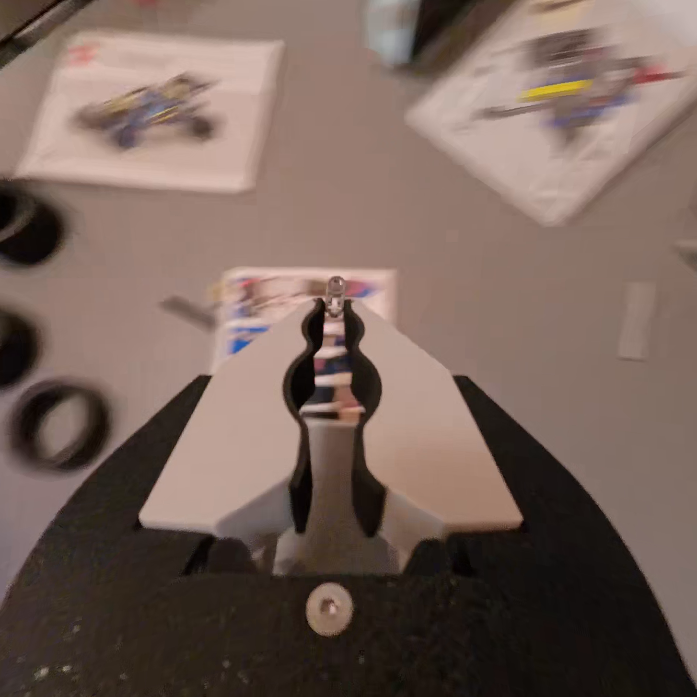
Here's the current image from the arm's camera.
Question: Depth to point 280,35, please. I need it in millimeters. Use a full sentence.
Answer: Point 280,35 sits 239 mm from the camera.

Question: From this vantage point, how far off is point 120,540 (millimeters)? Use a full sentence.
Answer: The distance between the camera and point 120,540 comes out to 60 mm.

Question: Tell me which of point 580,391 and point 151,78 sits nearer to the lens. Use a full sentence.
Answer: Between point 580,391 and point 151,78, the one closer to the camera is point 580,391.

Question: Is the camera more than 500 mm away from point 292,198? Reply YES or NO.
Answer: NO.

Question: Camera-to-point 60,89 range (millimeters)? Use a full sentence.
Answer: The camera is separated from point 60,89 by 225 mm.

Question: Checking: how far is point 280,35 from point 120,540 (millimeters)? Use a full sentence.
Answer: Point 280,35 and point 120,540 are 289 mm apart.

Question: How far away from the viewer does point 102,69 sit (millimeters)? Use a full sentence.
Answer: Point 102,69 lies at roughly 229 mm from the camera.

